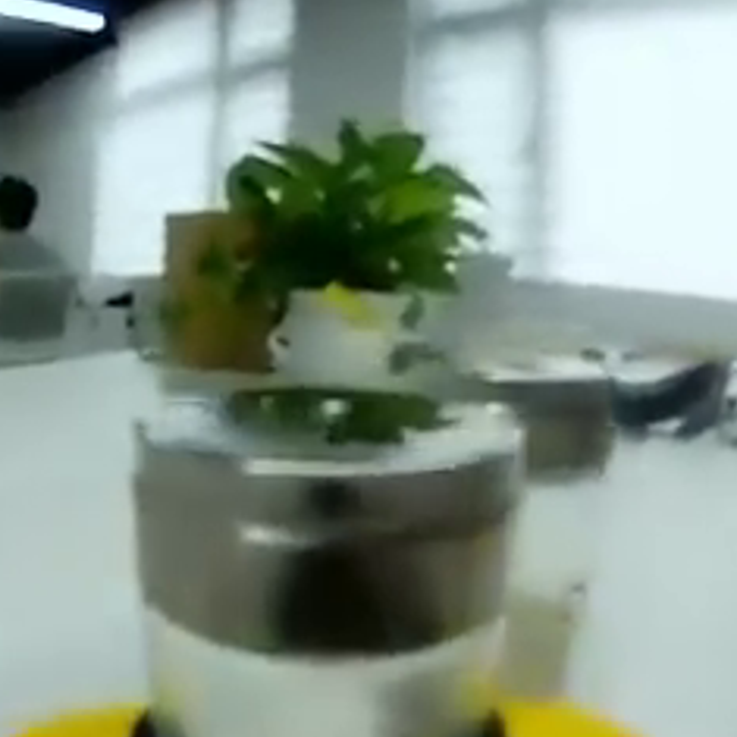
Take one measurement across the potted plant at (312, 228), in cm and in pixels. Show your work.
Actual span ≈ 33.4 cm
Endpoints: (231, 175), (425, 302)
Apparent span = √((425 − 231)² + (302 − 175)²) = 232 px
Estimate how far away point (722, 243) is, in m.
1.84
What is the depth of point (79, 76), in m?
4.01
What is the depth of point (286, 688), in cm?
7.6
